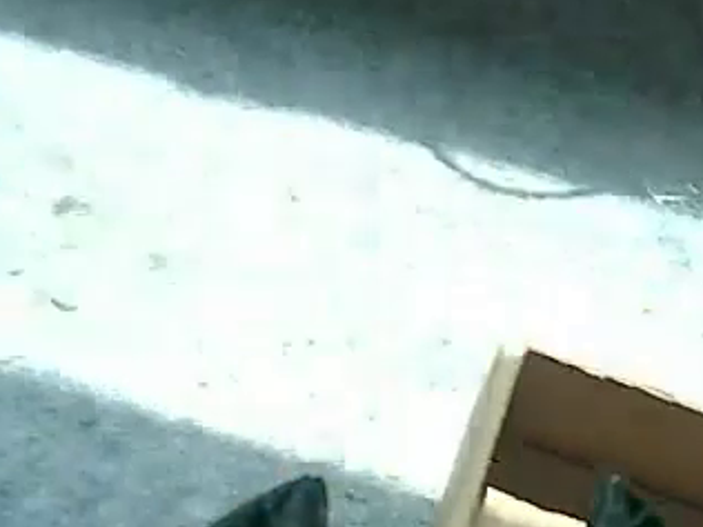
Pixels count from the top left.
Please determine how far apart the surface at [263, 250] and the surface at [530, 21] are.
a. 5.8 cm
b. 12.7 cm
b
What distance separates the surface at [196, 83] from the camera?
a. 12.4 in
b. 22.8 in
a
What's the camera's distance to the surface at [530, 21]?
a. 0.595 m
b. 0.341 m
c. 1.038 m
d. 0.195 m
b
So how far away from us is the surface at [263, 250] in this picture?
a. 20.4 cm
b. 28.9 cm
b
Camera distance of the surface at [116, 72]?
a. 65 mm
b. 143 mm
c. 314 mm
c
